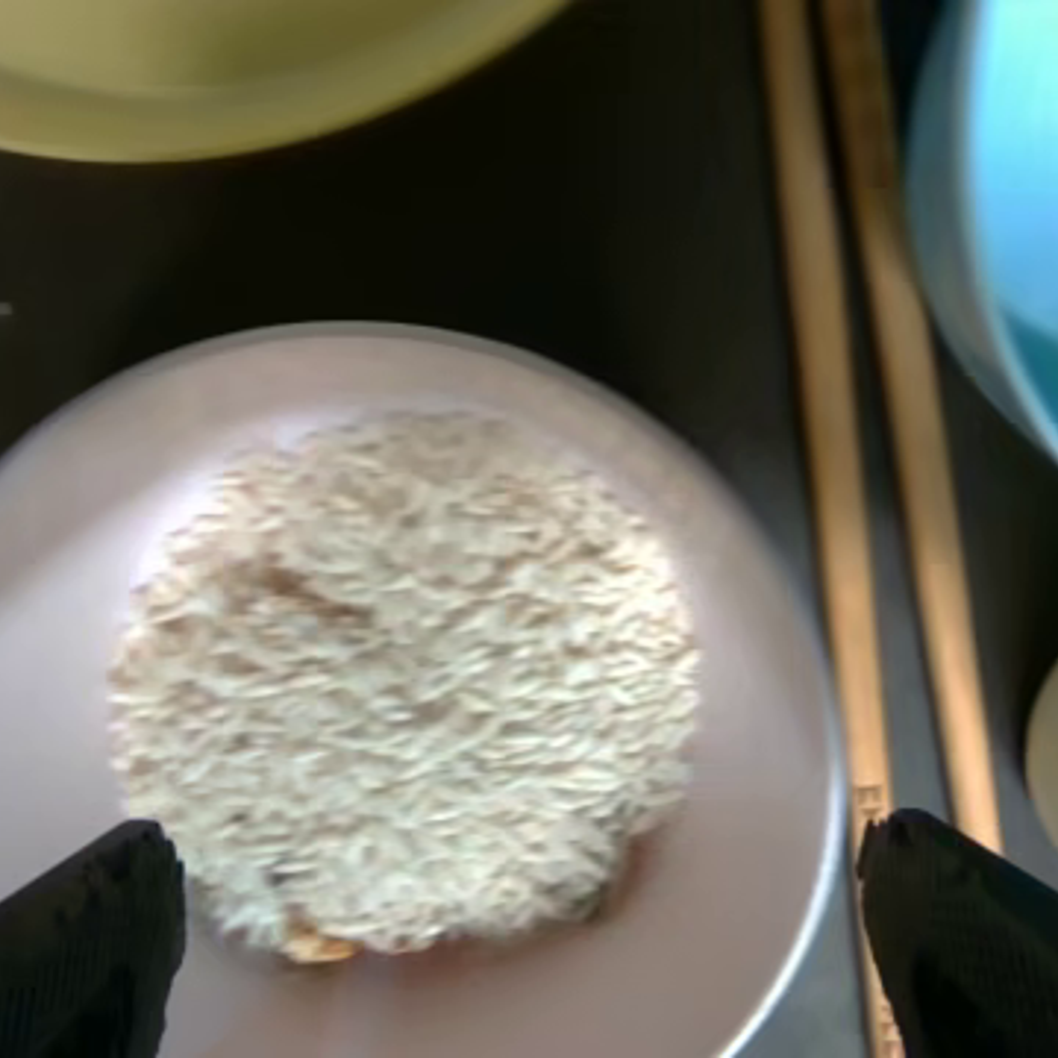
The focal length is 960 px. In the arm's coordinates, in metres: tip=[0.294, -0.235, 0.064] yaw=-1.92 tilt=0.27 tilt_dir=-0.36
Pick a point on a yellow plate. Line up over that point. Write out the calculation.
Yellow plate: pixel (66, 77)
Going straight down, the gripper lands at: (506, 671)
Error right in the image ~ -0.066 m
Error up in the image ~ 0.091 m
Image right, in the arm's axes = (cos(yaw), sin(yaw)) = (cos(-1.92), sin(-1.92)) = (-0.342, -0.940)
Image up, in the arm's axes = (-sin(yaw), cos(yaw)) = (0.940, -0.342)
Move = error right * image right + error up * image up = -0.066 * (-0.342, -0.940) + 0.091 * (0.940, -0.342) = (0.108, 0.031) m
Goal = tip + move = (0.294, -0.235) + (0.108, 0.031) = (0.402, -0.204) m
Distance to move = sqrt(0.108**2 + 0.031**2) = 0.112 m
Lined up before the move (within 0.02 m)? 0.112 >= 0.02, so no
